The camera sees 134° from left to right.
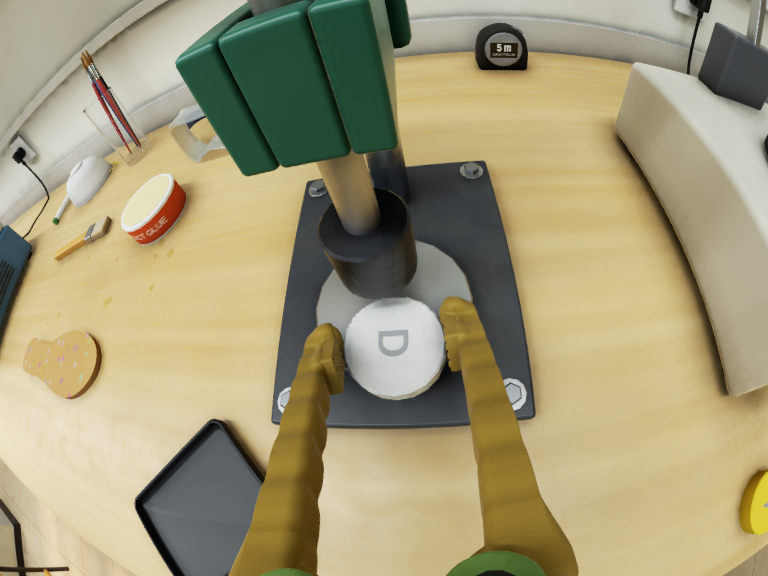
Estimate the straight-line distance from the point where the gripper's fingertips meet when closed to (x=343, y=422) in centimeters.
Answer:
6.8

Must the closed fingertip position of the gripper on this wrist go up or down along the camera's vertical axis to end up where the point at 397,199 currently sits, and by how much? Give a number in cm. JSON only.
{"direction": "up", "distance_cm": 6.2}

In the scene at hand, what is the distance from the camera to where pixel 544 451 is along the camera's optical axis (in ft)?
0.557

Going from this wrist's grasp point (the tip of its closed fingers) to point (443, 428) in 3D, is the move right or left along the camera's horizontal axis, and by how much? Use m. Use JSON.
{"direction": "right", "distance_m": 0.033}

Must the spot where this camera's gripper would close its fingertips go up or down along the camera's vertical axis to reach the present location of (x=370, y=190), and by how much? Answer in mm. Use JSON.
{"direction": "up", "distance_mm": 59}

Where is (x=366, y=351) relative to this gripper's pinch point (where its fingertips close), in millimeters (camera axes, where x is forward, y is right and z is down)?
(-7, -13, 8)

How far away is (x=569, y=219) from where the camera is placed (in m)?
0.243

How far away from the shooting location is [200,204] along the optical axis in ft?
1.111

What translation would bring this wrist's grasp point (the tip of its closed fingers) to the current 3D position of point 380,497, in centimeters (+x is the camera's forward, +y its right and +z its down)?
(0.3, -0.6, 10.5)

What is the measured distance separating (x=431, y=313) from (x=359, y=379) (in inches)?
1.96

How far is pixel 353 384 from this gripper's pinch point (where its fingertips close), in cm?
5.3

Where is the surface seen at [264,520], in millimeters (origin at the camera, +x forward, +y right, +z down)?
(58, -27, 53)

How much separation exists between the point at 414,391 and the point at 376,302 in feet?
0.170

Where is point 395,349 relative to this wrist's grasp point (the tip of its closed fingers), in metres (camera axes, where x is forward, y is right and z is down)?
(-0.009, 0.001, 0.007)

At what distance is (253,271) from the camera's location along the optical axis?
27.4cm

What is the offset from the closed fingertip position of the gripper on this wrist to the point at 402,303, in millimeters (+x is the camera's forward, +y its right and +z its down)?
(2, 5, -16)

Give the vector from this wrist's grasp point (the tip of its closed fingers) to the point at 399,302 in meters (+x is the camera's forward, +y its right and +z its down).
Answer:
(0.003, 0.004, -0.016)

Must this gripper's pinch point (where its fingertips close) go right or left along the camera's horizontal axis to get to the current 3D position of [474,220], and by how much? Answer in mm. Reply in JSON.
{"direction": "right", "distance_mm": 65}

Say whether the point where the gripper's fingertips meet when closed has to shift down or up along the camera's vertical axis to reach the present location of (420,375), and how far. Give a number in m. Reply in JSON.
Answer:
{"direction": "down", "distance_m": 0.018}

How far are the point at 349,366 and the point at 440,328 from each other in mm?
50
